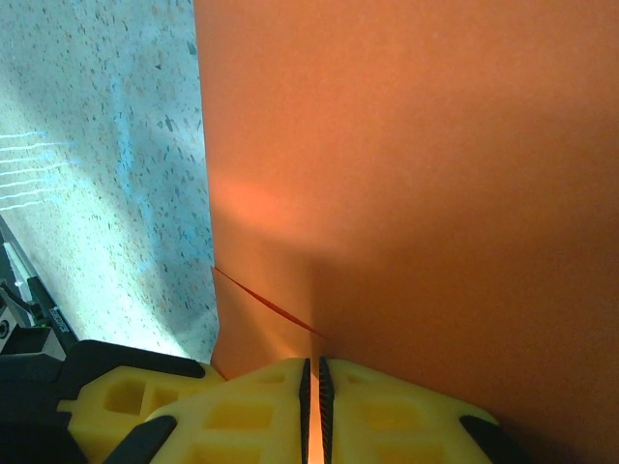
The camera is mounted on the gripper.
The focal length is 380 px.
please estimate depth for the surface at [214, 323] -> Its depth is about 5.3 in.
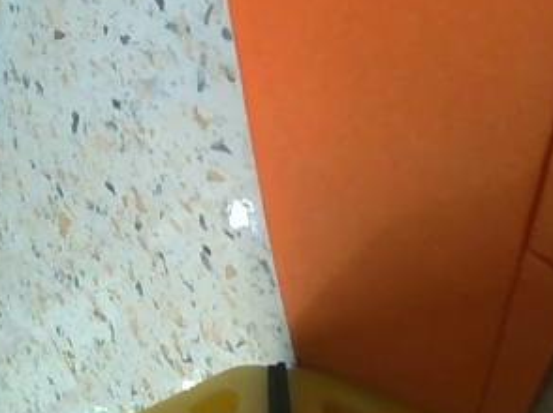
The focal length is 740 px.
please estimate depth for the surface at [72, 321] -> Its depth is about 5.9 in.
